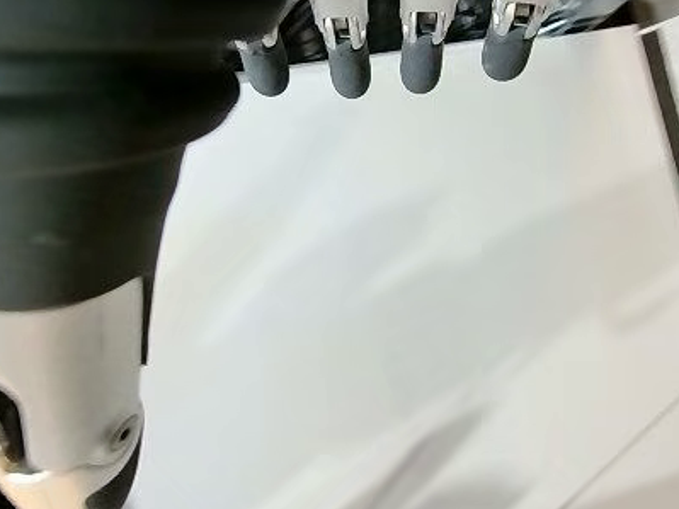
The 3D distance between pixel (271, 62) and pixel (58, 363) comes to 14.4 cm.
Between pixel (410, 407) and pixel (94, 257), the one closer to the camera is pixel (94, 257).
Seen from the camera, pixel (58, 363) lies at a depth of 7.6 cm.
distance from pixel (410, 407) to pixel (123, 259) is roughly 42.5 cm
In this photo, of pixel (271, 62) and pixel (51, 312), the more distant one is pixel (271, 62).
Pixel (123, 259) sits 7.2 cm from the camera.
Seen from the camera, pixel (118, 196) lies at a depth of 6.6 cm.
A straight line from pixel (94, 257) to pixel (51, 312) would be 1.0 cm long.
